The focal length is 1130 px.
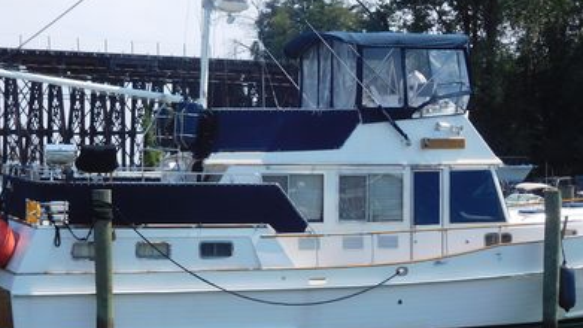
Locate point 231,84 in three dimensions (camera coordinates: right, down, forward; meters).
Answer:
(-2.44, -3.26, 46.36)

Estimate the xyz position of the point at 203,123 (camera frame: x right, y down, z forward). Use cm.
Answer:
(-127, -59, 1639)

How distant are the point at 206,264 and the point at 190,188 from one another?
1049 millimetres

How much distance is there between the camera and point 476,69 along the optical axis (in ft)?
137

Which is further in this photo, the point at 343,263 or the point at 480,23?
the point at 480,23

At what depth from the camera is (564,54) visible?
1735 inches

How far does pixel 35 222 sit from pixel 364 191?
467cm

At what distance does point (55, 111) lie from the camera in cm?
5154

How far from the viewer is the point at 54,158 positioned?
15364 mm

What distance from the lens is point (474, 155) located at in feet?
54.4

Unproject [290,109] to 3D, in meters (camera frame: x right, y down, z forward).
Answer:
(-0.02, -0.79, 16.37)

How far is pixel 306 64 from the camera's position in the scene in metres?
18.3

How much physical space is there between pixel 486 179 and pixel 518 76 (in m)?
28.2

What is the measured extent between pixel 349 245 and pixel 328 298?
0.86 metres

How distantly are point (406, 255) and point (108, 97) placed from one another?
3717 cm

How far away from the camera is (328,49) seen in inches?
681

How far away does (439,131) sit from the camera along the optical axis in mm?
16546

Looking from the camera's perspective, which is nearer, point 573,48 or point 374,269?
point 374,269

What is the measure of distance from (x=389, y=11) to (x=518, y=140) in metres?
7.41

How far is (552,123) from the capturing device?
44317 mm

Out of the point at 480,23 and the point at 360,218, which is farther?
the point at 480,23
